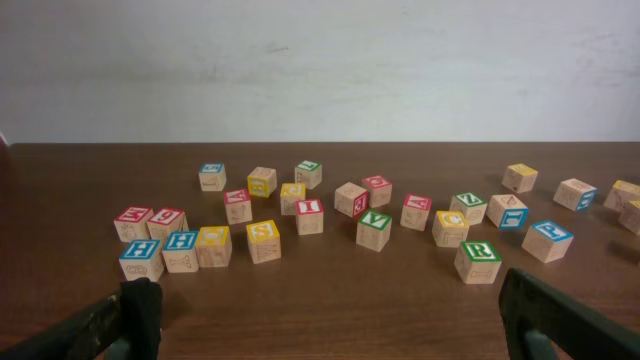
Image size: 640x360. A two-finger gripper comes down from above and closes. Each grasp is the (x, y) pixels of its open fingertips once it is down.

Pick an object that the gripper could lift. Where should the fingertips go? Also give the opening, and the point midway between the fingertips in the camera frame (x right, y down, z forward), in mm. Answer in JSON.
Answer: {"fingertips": [[240, 253], [287, 243]], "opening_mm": 53, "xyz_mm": [-61, 75, 360]}

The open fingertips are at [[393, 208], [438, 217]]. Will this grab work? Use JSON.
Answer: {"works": true}

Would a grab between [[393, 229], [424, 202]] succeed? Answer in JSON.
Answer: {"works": true}

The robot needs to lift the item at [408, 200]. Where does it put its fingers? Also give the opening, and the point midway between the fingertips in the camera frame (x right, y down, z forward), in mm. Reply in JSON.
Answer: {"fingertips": [[395, 214], [433, 216]], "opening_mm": 49, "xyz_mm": [122, 44, 419]}

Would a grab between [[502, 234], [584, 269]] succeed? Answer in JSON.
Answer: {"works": true}

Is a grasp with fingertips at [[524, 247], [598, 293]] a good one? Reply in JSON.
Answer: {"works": false, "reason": "finger_hits_object"}

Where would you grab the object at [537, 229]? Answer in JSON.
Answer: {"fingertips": [[514, 228], [575, 269]]}

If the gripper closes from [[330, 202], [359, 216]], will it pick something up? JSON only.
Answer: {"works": true}

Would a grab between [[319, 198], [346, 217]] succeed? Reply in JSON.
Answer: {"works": false, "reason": "slips"}

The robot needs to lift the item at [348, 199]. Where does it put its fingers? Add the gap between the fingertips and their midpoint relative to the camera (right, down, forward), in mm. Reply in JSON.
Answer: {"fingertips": [[330, 197], [373, 213]], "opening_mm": 67, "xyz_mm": [42, 32, 439]}

